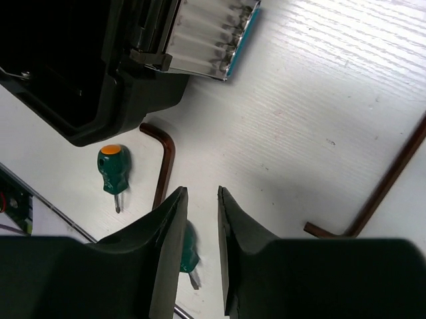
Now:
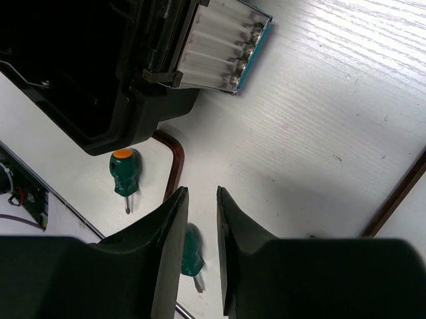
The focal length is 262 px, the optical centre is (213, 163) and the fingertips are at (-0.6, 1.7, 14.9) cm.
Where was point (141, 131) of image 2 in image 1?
[130, 119]
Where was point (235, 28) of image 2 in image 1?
[223, 11]
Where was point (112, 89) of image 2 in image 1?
[97, 76]
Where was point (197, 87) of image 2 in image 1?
[186, 73]
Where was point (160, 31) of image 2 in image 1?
[147, 8]
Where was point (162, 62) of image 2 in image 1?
[150, 42]
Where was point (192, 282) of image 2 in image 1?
[188, 279]
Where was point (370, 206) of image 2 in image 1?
[365, 188]
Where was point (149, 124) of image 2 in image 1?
[138, 110]
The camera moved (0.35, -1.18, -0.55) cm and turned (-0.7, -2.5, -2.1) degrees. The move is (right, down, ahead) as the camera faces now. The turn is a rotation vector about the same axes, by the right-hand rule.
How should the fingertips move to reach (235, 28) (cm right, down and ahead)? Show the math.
Same point in image 1: (223, 11)
Lens distortion: small
Corrected for the turn = (223, 11) rotated by (0.7, 2.5, 2.1) degrees = (240, 7)
Shift in y = 7 - 28 = -21 px
Pixels from centre = 7 - 163 = -156 px
Depth = (focal length × move down - pixels from centre × move ahead) / shift = (262 × (-1.18) - (-156) × (-0.55)) / (-21) = (-309.16 - 85.8) / (-21) = -394.96 / (-21) = 18.8 cm
Right of the camera = (x - centre x) × depth / focal length = (235 - 213) × 18.8 / 262 = 1.6 cm
Down from the camera = (y - centre y) × depth / focal length = (28 - 163) × 18.8 / 262 = -9.7 cm
Offset = (right, down, depth) - fingertips = (1.6, -9.7, 18.8) - (-0.6, 1.7, 14.9) = (2.2, -11.4, 3.9) cm
Between the fingers? no
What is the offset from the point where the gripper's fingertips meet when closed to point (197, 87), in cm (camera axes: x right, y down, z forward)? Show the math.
Same point in image 1: (186, 73)
Lens distortion: small
Corrected for the turn = (186, 73) rotated by (0.7, 2.5, 2.1) degrees = (201, 69)
Shift in y = 69 - 87 = -18 px
Pixels from centre = 69 - 163 = -94 px
Depth = (focal length × move down - pixels from centre × move ahead) / shift = (262 × (-1.18) - (-94) × (-0.55)) / (-18) = (-309.16 - 51.7) / (-18) = -360.86 / (-18) = 20.0 cm
Right of the camera = (x - centre x) × depth / focal length = (197 - 213) × 20.0 / 262 = -1.2 cm
Down from the camera = (y - centre y) × depth / focal length = (87 - 163) × 20.0 / 262 = -5.8 cm
Offset = (right, down, depth) - fingertips = (-1.2, -5.8, 20.0) - (-0.6, 1.7, 14.9) = (-0.6, -7.5, 5.1) cm
Between the fingers? no
